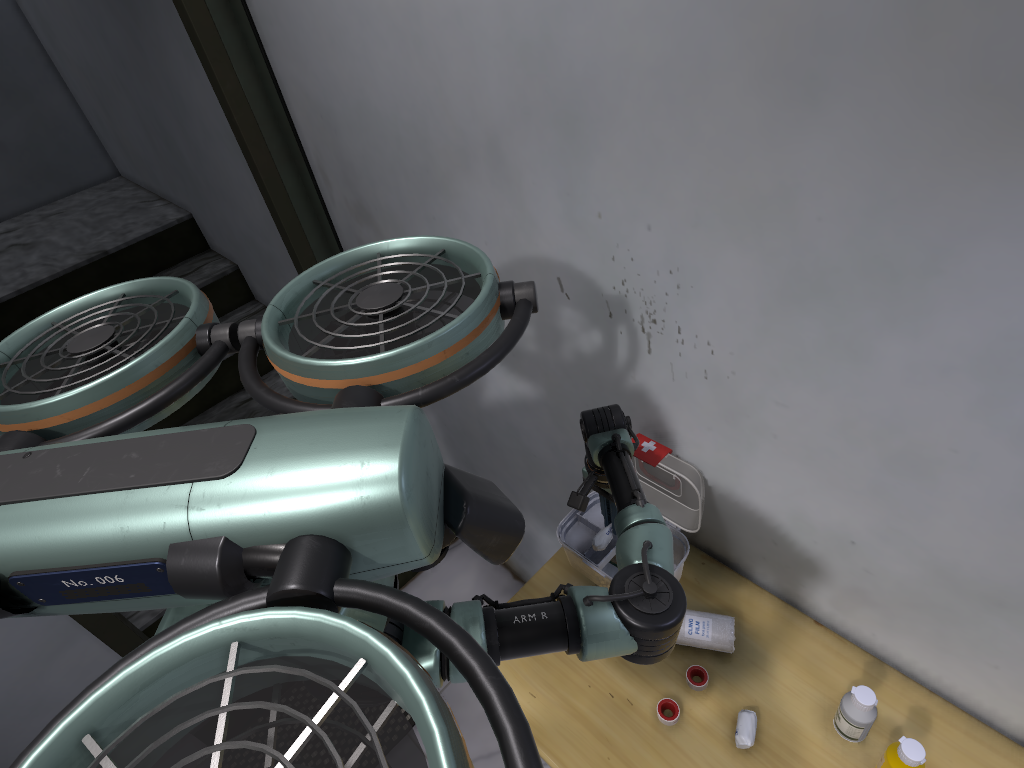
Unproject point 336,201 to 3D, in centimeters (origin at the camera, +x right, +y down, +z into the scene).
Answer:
(-40.8, -42.4, 138.9)

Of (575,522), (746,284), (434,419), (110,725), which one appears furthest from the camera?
(434,419)

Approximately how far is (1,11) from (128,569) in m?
3.318

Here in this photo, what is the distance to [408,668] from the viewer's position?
0.306 meters

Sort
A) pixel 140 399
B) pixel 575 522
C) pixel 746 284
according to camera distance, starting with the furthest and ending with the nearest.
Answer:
pixel 575 522, pixel 746 284, pixel 140 399

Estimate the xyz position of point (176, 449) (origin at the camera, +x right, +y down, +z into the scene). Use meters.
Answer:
(-0.246, 0.048, 0.439)

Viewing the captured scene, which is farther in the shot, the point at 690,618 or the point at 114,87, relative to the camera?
the point at 114,87

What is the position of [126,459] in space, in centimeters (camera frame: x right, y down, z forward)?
(-28.4, 5.6, 44.0)

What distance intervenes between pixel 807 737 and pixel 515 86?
99.0 cm

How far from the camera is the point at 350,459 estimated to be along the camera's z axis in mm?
405

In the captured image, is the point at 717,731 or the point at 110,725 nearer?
the point at 110,725

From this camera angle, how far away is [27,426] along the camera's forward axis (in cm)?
56.9

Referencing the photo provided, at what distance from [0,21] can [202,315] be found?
300.8cm

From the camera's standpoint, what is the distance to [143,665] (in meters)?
0.335

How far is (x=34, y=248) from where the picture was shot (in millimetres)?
2430

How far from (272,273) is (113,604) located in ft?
5.948

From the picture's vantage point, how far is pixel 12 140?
270.8 cm

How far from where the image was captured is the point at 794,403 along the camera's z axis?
2.482 ft

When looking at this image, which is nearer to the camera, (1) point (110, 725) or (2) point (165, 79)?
(1) point (110, 725)

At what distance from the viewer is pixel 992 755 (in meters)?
0.798

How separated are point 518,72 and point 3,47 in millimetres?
3031

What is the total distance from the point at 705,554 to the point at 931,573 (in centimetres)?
38.9

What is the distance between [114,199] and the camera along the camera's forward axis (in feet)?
9.021
